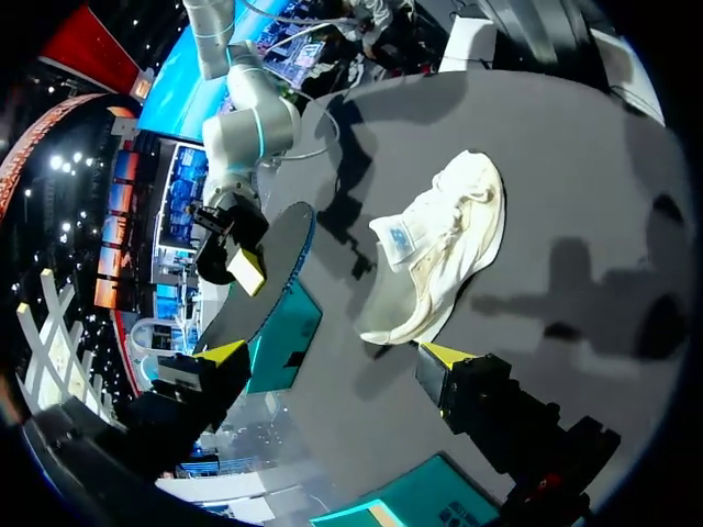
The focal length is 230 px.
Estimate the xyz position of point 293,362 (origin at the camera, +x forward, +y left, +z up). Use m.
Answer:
(0.562, 0.132, -0.262)

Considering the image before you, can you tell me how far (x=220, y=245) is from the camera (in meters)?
0.23

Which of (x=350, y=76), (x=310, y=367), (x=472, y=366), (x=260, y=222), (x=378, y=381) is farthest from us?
(x=350, y=76)

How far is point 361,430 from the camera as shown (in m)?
0.39

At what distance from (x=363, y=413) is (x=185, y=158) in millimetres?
7194

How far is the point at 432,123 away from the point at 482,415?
445mm

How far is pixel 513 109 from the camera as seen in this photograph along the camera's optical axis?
22.6 cm

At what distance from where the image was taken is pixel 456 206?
0.24 m

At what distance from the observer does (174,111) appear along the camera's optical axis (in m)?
1.26

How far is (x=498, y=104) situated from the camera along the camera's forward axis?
246 mm

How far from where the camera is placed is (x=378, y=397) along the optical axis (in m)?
0.37

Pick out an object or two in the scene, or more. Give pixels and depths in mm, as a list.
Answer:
- shoe [439,247]: 232 mm
- insole [288,244]: 182 mm

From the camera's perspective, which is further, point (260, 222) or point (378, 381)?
point (378, 381)

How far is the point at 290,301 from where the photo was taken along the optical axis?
1.735ft

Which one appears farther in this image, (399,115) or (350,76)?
(350,76)

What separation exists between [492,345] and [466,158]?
0.796ft

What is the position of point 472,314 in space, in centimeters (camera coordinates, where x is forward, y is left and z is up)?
(27.5, -17.4, -7.0)

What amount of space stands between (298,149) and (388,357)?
30.20 inches
